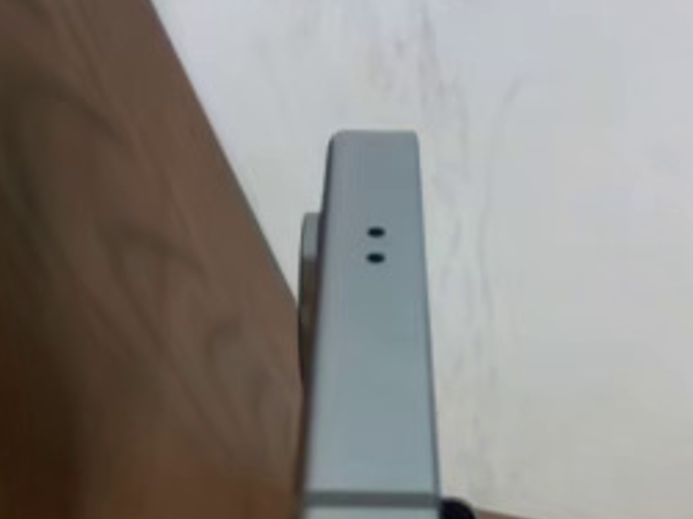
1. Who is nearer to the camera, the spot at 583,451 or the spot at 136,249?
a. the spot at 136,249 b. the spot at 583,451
a.
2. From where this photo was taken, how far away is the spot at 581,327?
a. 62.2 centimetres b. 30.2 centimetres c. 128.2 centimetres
a.
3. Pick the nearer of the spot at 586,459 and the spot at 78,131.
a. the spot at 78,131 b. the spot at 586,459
a.
